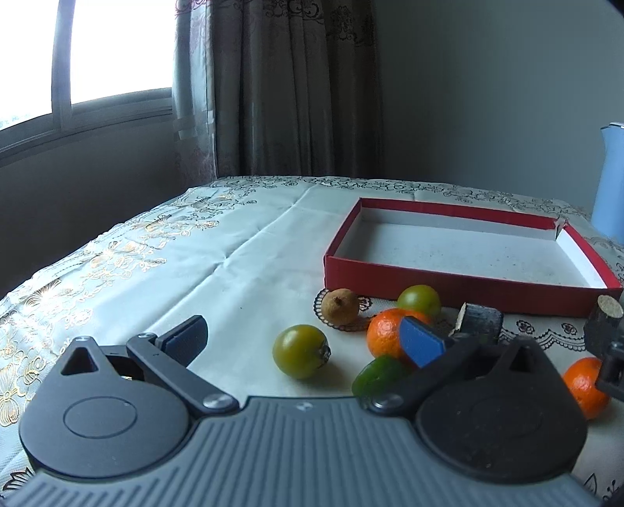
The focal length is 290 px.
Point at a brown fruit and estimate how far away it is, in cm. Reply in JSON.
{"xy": [341, 303], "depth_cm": 20.8}
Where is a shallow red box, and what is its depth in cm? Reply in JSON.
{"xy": [507, 261], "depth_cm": 27.9}
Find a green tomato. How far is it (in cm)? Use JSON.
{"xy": [300, 349], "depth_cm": 16.2}
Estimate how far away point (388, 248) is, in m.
0.33
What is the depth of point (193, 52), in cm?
65.2
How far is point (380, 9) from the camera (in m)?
1.00
